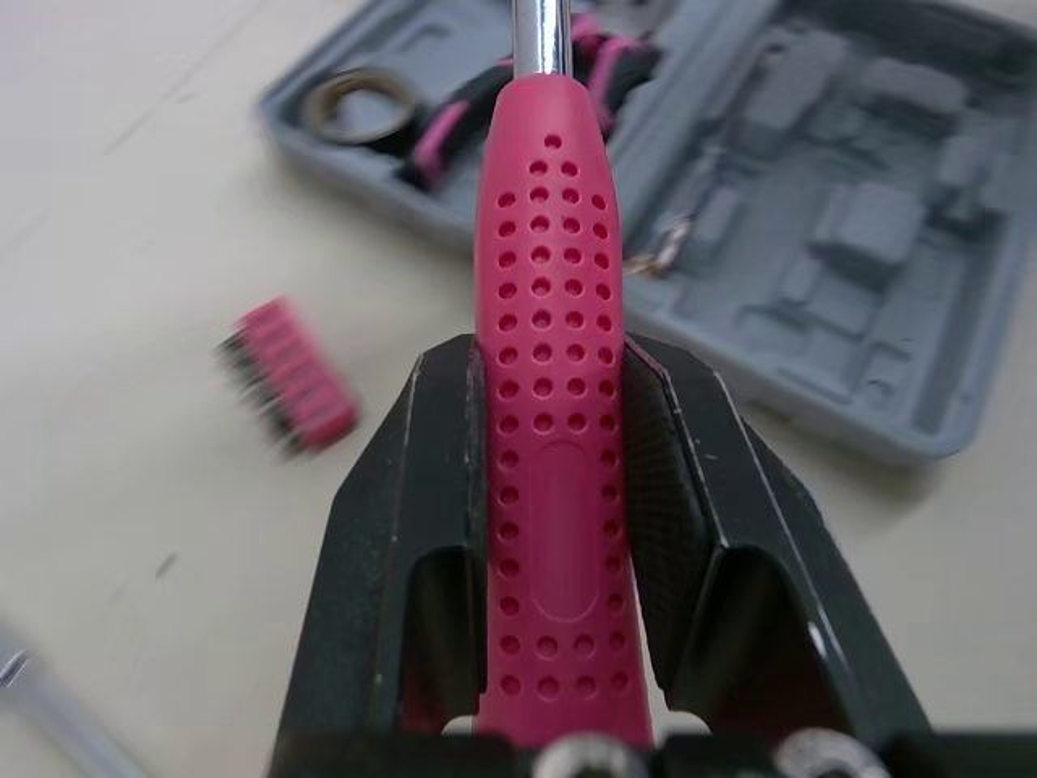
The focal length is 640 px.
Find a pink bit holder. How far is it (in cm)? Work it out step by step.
Position in the image: (290, 371)
Edges: (253, 403), (323, 356)
Apparent size = √((323 - 253)² + (403 - 356)²) = 84 px
True size ≈ 2.6 cm
Depth = focal length × true size / apparent size = 640 × 2.6 / 84 = 19.8 cm
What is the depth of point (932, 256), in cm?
20.0
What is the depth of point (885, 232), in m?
0.205
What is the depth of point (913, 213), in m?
0.209
